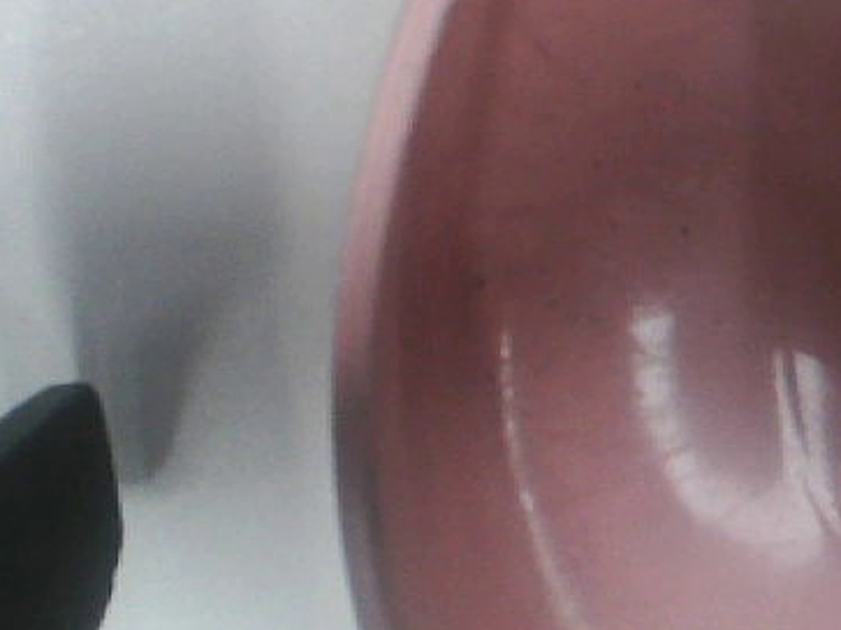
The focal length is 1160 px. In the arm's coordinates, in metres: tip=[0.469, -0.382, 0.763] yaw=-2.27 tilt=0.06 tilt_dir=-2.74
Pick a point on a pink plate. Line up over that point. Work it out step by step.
Pink plate: pixel (700, 96)
Where the gripper would land: (517, 441)
Offset right in the picture: about 0.018 m
Offset up in the picture: about 0.036 m
Picture right, in the arm's axes = (cos(yaw), sin(yaw)) = (cos(-2.27), sin(-2.27)) = (-0.644, -0.765)
Picture up, in the arm's axes = (-sin(yaw), cos(yaw)) = (0.765, -0.644)
Move = offset right * picture right + offset up * picture up = 0.018 * (-0.644, -0.765) + 0.036 * (0.765, -0.644) = (0.016, -0.037) m
Goal = tip + move = (0.469, -0.382) + (0.016, -0.037) = (0.485, -0.419) m
Distance to move = sqrt(0.016^2 + (-0.037)^2) = 0.040 m
Lined up before the move (within 0.02 m)? 0.040 >= 0.02, so no
